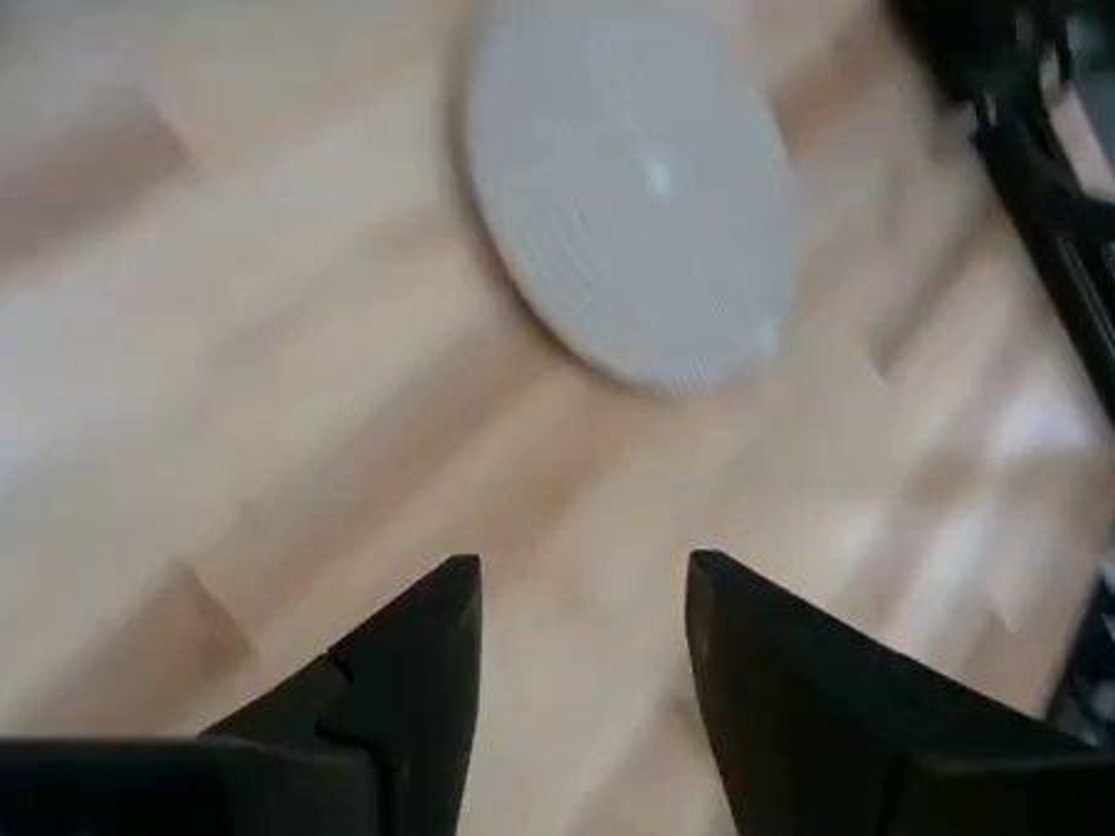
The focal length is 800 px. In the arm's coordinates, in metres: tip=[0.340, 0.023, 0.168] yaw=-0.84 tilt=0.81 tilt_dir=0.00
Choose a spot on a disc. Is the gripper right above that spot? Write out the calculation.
Disc: at (634, 184)
Going straight down, the gripper lands at: (230, 618)
Gap right in the image: about 0.156 m
Gap up in the image: about 0.192 m
Image right, in the arm's axes = (cos(yaw), sin(yaw)) = (cos(-0.84), sin(-0.84)) = (0.667, -0.745)
Image up, in the arm's axes = (-sin(yaw), cos(yaw)) = (0.745, 0.667)
Move = gap right * image right + gap up * image up = 0.156 * (0.667, -0.745) + 0.192 * (0.745, 0.667) = (0.247, 0.012) m
Target = tip + move = (0.340, 0.023) + (0.247, 0.012) = (0.587, 0.035) m
Distance to move = sqrt(0.247^2 + 0.012^2) = 0.247 m
Lined up (within 0.02 m)? 0.247 >= 0.02, so no
